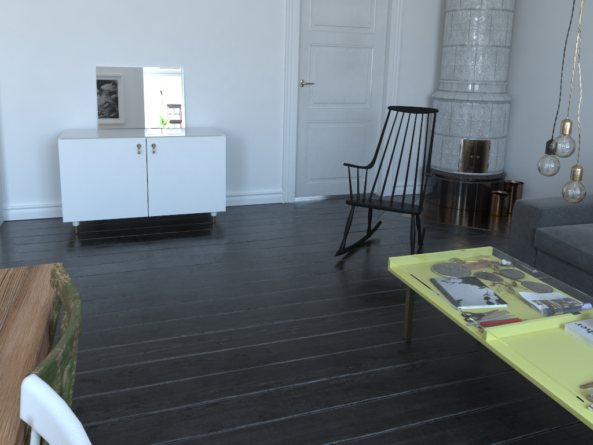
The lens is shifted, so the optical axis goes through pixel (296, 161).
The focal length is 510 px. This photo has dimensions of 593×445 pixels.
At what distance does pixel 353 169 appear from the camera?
201 inches

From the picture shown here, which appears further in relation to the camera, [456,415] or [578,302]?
[578,302]

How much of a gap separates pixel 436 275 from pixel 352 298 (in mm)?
7992

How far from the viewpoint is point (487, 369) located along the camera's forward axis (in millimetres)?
2256

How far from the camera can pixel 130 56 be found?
4.19 meters

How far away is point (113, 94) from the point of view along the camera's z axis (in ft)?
13.7

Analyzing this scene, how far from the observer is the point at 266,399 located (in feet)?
6.61

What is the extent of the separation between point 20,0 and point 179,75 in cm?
129

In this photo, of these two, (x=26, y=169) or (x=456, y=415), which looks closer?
(x=456, y=415)

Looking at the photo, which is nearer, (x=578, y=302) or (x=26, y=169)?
(x=26, y=169)

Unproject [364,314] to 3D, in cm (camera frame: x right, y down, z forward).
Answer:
(36, 82, 273)

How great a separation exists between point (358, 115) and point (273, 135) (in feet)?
2.95

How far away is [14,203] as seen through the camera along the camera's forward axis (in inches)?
162

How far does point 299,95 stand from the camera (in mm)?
4784

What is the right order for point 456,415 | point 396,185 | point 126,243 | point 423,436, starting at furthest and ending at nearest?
point 396,185 > point 126,243 > point 456,415 > point 423,436

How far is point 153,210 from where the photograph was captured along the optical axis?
3926 mm

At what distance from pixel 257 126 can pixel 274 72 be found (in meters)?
0.51

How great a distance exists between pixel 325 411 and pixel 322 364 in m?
0.31

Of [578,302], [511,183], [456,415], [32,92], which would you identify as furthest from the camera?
[578,302]

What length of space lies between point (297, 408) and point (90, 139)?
253 centimetres

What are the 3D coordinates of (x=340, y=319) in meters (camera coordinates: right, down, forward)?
(0.23, 0.82, 2.66)

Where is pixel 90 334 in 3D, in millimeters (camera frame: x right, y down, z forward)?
(-992, 830, 2457)

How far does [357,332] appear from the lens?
8.32 ft
